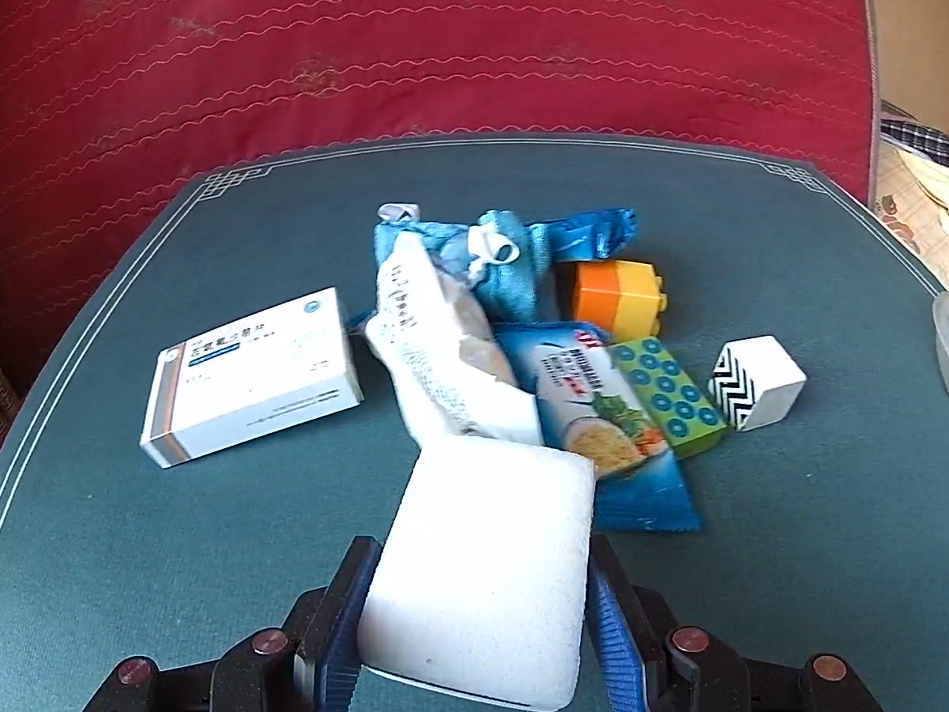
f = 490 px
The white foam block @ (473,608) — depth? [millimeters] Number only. 92
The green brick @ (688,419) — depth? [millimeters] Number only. 188
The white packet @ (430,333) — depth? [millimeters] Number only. 177
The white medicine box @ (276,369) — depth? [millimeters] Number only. 193
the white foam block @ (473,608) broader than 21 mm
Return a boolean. True
